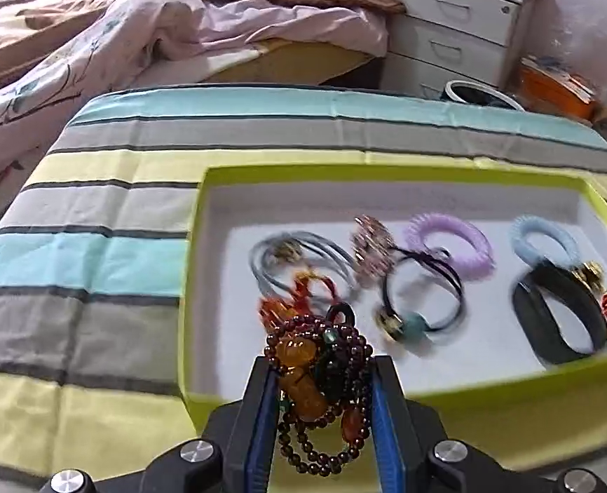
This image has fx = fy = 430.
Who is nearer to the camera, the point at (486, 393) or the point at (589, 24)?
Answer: The point at (486, 393)
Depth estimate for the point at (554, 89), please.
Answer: Roughly 48.0 inches
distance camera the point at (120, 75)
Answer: Roughly 25.3 inches
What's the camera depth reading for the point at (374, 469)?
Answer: Roughly 6.2 inches
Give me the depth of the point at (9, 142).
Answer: Roughly 19.2 inches
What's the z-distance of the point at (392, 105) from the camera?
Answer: Roughly 15.7 inches
